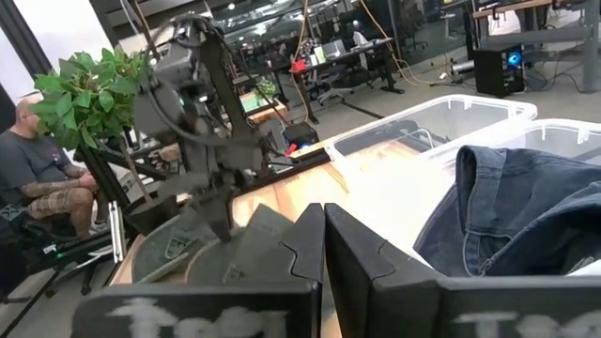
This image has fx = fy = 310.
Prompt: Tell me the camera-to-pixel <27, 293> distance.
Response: 8.8 ft

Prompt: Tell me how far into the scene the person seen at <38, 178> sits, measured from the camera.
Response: 6.5 ft

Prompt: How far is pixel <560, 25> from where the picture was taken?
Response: 9.3 ft

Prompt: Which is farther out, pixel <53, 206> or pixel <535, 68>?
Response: Pixel <535, 68>

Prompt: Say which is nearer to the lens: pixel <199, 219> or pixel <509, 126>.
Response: Pixel <509, 126>

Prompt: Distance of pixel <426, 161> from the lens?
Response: 1.1 ft

